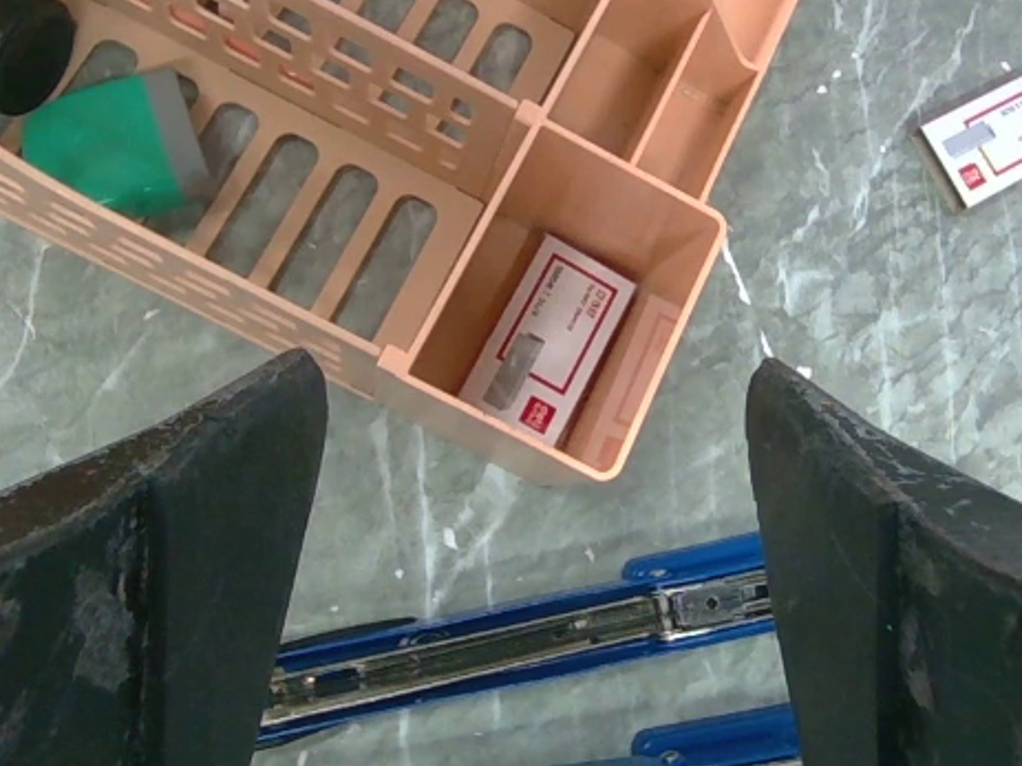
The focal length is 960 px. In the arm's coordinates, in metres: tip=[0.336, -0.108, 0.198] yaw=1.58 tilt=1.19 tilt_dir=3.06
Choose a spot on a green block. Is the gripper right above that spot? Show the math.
Green block: at (109, 137)
Where the gripper would land: (431, 464)
Gap right in the picture: about -0.110 m
Gap up in the picture: about 0.097 m
Picture right, in the arm's axes = (cos(yaw), sin(yaw)) = (cos(1.58), sin(1.58)) = (-0.009, 1.000)
Picture up, in the arm's axes = (-sin(yaw), cos(yaw)) = (-1.000, -0.009)
Move = gap right * picture right + gap up * picture up = -0.110 * (-0.009, 1.000) + 0.097 * (-1.000, -0.009) = (-0.096, -0.111) m
New position = tip + move = (0.336, -0.108) + (-0.096, -0.111) = (0.240, -0.219) m
Length of the move = sqrt((-0.096)^2 + (-0.111)^2) = 0.147 m
Lined up (within 0.02 m)? 0.147 >= 0.02, so no
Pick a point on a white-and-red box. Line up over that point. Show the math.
White-and-red box: at (530, 374)
Where the gripper would land: (431, 464)
Gap right in the picture: about 0.030 m
Gap up in the picture: about 0.030 m
Picture right, in the arm's axes = (cos(yaw), sin(yaw)) = (cos(1.58), sin(1.58)) = (-0.009, 1.000)
Picture up, in the arm's axes = (-sin(yaw), cos(yaw)) = (-1.000, -0.009)
Move = gap right * picture right + gap up * picture up = 0.030 * (-0.009, 1.000) + 0.030 * (-1.000, -0.009) = (-0.030, 0.030) m
New position = tip + move = (0.336, -0.108) + (-0.030, 0.030) = (0.306, -0.078) m
Length of the move = sqrt((-0.030)^2 + 0.030^2) = 0.042 m
Lined up before moving (within 0.02 m)? 0.042 >= 0.02, so no
